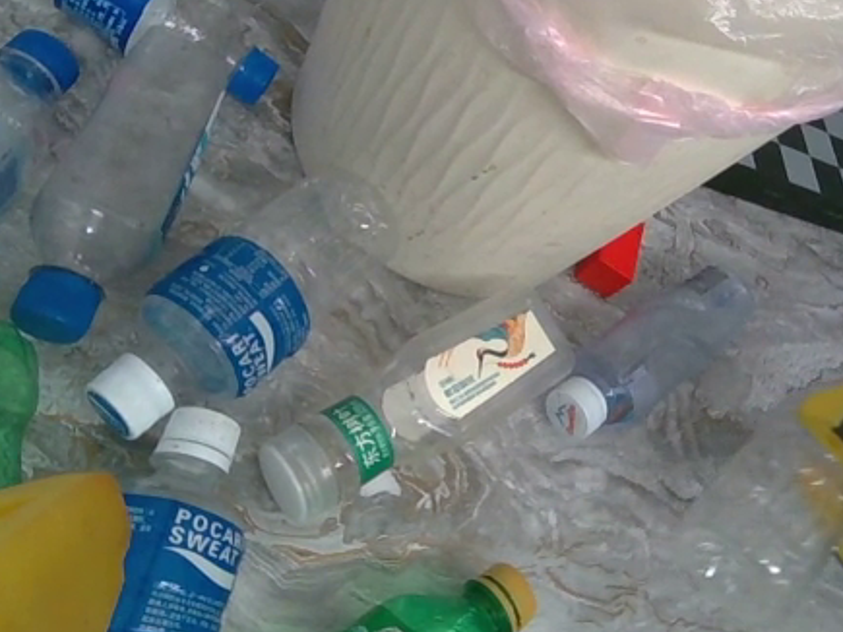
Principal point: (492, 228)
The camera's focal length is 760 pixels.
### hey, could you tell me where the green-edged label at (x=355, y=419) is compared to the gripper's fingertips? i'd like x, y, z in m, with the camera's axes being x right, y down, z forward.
-0.063, 0.052, 0.252

